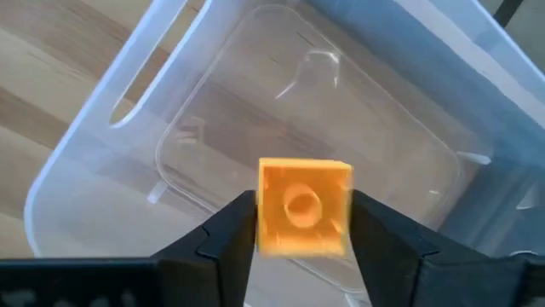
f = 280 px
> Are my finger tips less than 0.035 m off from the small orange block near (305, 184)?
Yes
